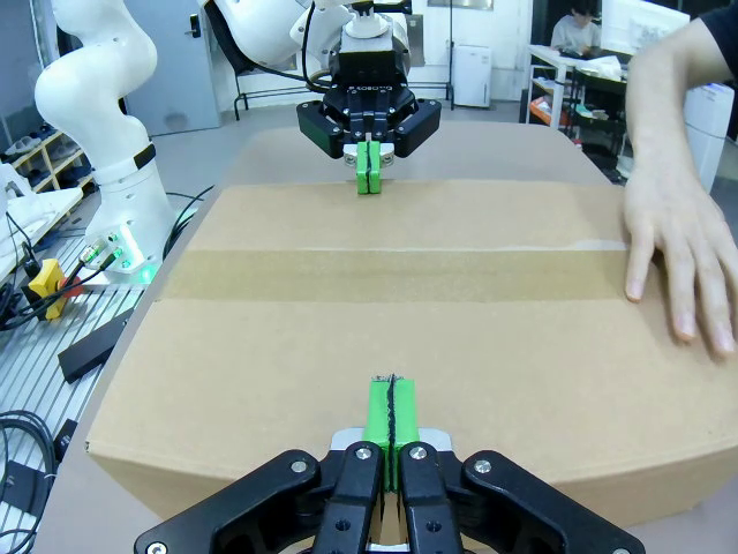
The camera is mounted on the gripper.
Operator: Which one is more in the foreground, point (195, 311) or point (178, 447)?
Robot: Point (178, 447).
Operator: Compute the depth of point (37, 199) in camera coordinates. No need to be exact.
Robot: Approximately 81 centimeters.
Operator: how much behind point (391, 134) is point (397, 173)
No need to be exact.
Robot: Approximately 25 centimeters.
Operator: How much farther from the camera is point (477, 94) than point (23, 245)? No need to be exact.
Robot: Approximately 284 centimeters.
